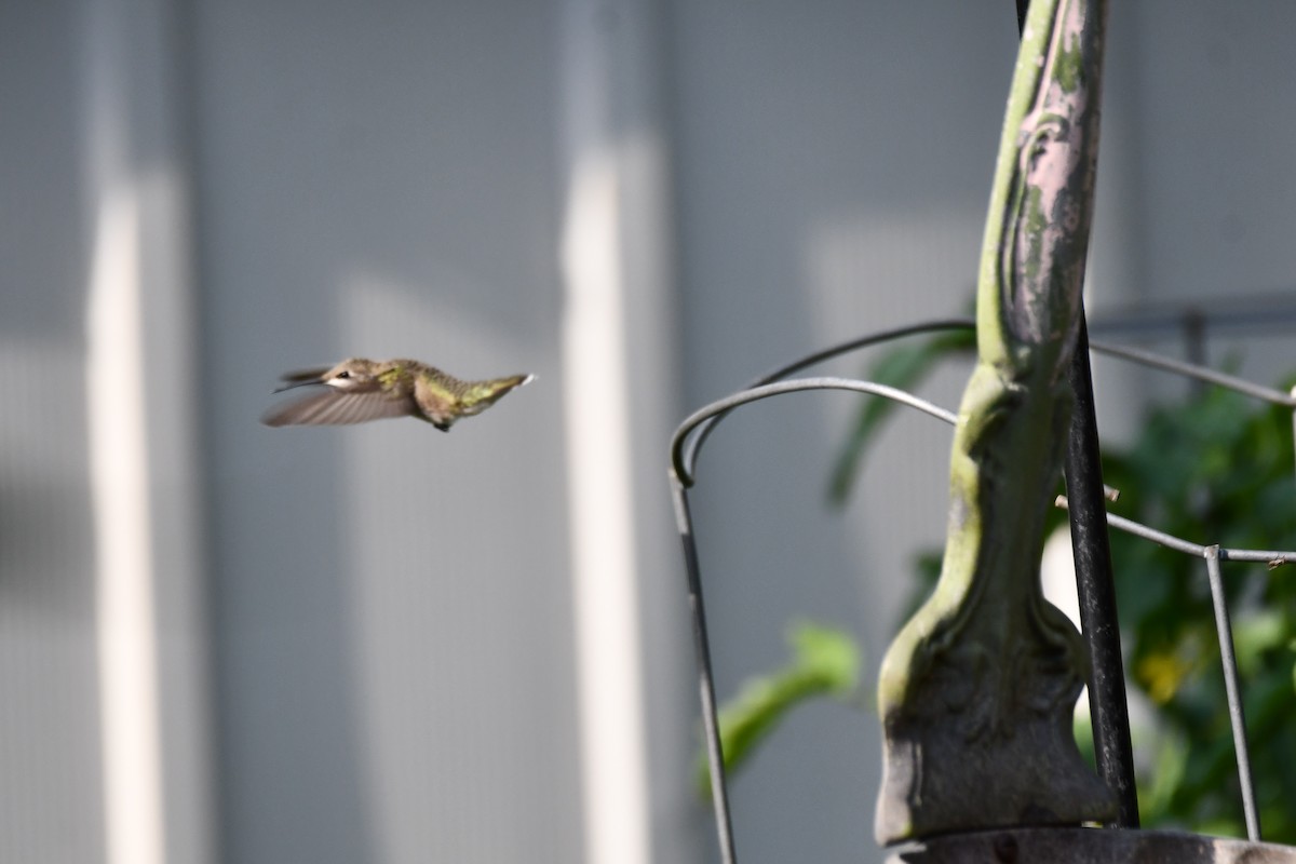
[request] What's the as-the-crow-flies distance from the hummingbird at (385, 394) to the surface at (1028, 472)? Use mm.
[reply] It comes to 282 mm.
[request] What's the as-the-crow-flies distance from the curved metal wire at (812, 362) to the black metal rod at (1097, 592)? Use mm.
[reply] It comes to 120 mm.
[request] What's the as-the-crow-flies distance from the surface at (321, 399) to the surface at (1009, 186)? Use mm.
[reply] It comes to 290 mm.
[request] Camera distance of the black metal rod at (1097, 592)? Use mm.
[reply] 644 mm from the camera.
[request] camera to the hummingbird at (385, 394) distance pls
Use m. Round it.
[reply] Roughly 0.72 m from the viewpoint.
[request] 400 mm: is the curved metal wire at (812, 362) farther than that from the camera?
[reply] Yes.
